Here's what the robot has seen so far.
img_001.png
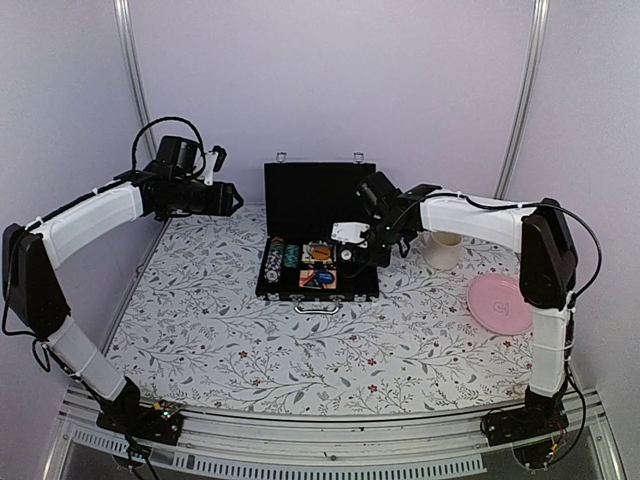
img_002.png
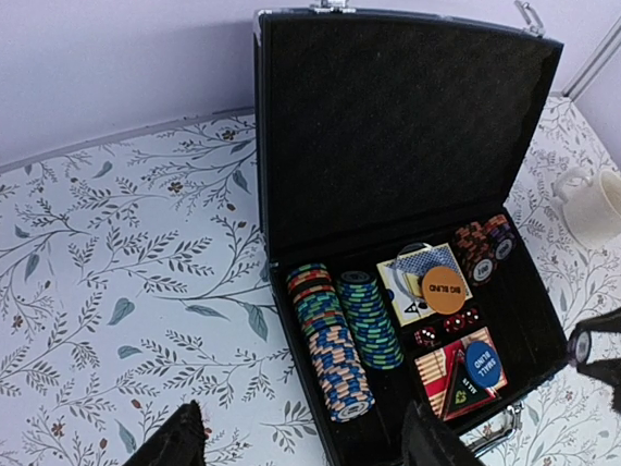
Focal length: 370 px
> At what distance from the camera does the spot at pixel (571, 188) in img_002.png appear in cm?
46.0
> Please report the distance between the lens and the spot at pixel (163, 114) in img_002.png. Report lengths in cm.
42.1
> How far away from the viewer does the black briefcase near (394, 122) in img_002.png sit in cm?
28.1
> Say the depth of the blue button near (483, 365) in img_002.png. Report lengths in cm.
31.0
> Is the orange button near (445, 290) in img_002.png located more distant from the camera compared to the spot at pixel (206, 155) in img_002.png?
No.
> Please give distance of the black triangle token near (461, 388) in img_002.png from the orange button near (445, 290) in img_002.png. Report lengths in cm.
9.5
